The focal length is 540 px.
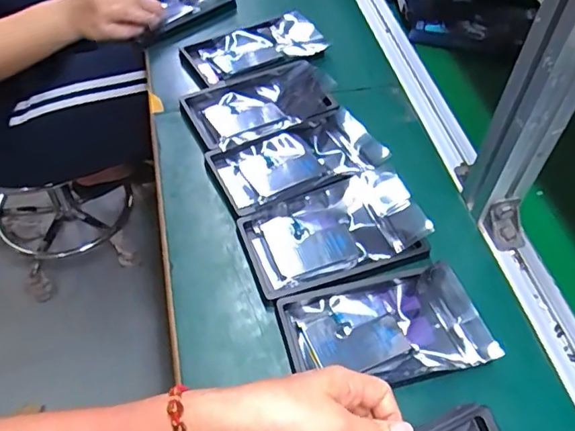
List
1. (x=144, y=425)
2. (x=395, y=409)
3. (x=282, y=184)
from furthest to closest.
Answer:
(x=282, y=184), (x=395, y=409), (x=144, y=425)

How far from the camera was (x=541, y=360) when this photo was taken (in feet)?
1.459

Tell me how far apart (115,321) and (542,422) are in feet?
3.868

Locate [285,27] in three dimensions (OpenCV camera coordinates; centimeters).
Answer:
(-0.2, -24.4, 70.0)

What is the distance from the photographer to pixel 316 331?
0.451 meters

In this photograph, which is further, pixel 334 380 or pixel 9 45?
pixel 9 45

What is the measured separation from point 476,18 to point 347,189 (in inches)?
14.01

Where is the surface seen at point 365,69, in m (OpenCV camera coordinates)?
(0.096, -0.180, 0.664)

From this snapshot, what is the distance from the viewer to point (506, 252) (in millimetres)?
510

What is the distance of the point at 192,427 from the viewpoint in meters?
0.328

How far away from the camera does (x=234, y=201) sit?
528mm

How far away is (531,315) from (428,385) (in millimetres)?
122

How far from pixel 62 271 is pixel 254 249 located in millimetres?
985

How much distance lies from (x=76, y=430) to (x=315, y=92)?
41.6 centimetres

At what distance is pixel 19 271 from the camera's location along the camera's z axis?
1.345m

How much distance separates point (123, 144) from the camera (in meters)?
0.944

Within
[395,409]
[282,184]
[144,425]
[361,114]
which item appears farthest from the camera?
[361,114]

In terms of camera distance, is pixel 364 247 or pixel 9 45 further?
pixel 9 45

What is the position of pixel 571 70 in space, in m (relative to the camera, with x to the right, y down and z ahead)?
(0.207, -0.106, 0.394)

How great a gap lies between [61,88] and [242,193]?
478 millimetres

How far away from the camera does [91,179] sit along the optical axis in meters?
1.265

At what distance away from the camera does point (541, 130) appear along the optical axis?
439 millimetres

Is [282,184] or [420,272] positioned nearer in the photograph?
[420,272]
